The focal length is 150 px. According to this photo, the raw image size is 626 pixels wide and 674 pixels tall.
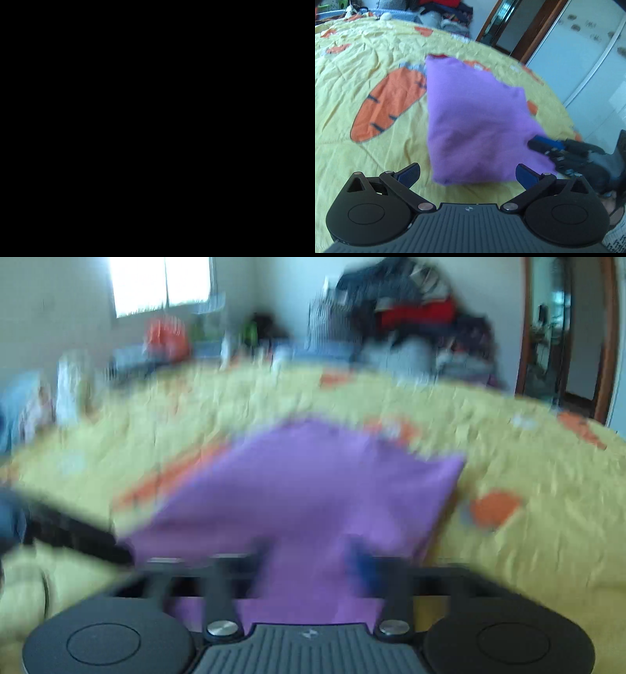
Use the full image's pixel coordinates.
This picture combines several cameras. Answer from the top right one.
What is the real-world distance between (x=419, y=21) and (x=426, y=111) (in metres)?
0.959

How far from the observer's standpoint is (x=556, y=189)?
78 millimetres

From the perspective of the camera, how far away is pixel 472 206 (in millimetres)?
62

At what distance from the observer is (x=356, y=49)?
0.243m

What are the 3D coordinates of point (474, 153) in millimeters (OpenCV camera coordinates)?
(8, 29, 189)

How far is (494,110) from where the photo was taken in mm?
259

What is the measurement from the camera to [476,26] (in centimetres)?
192.5

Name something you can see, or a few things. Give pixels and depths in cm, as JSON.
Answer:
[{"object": "bedspread", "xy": [373, 159], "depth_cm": 14.3}, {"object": "folded garment", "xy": [476, 124], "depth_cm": 22.4}]

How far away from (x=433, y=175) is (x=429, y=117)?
8.3 centimetres

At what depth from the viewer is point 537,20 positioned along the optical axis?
1792 millimetres

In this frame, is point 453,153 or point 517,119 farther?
point 517,119

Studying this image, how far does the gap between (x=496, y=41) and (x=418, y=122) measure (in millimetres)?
4182

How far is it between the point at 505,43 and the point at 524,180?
4300 mm

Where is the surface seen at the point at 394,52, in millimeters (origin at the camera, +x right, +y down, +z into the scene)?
(-192, -201, 298)

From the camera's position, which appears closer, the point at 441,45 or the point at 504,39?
the point at 441,45

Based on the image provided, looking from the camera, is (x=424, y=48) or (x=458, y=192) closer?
(x=458, y=192)

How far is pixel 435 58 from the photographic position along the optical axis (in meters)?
0.315

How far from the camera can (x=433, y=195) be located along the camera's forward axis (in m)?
0.150
